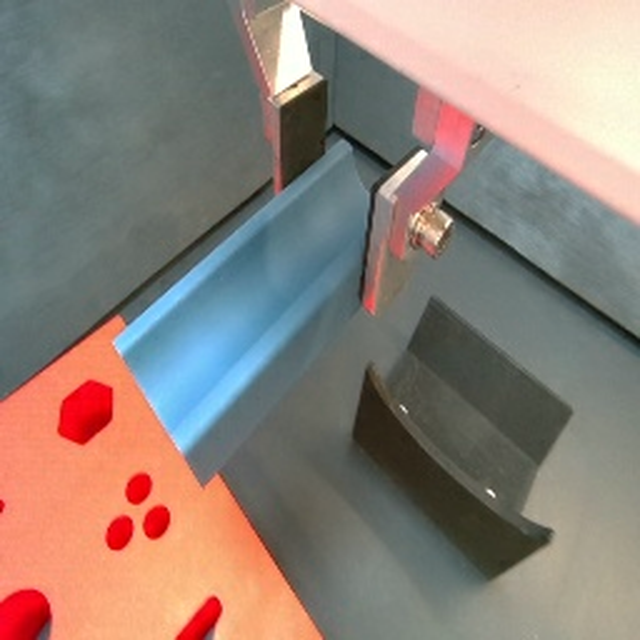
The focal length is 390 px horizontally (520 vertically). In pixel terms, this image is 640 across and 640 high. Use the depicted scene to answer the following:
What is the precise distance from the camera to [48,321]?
12.34 inches

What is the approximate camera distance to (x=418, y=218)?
107 mm

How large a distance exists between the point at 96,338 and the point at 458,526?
26.6 cm

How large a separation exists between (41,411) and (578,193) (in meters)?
0.46

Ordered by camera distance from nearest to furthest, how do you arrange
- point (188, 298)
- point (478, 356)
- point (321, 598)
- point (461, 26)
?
point (461, 26), point (188, 298), point (321, 598), point (478, 356)

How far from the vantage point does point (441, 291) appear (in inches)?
14.74

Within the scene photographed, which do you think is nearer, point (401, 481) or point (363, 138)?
point (401, 481)

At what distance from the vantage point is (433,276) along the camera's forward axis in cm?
38.2

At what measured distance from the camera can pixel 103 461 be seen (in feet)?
0.77

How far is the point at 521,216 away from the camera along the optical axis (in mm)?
386

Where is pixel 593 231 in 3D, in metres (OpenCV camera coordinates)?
(0.261, -0.064, 0.360)

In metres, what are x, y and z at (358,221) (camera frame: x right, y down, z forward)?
(0.017, -0.029, 0.147)

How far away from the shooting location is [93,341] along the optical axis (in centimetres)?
27.5

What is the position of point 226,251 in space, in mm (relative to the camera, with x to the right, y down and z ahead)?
(-26, -16, 117)

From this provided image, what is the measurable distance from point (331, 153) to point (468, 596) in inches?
9.15

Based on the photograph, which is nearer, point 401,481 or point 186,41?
point 401,481

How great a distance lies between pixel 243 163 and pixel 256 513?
0.26 meters

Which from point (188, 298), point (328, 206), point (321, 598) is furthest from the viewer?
point (321, 598)

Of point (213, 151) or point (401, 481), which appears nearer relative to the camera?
point (401, 481)

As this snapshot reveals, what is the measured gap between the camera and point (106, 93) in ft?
1.09

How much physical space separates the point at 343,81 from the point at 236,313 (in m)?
0.42

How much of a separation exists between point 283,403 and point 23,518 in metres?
0.17

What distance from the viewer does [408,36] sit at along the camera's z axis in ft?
0.22
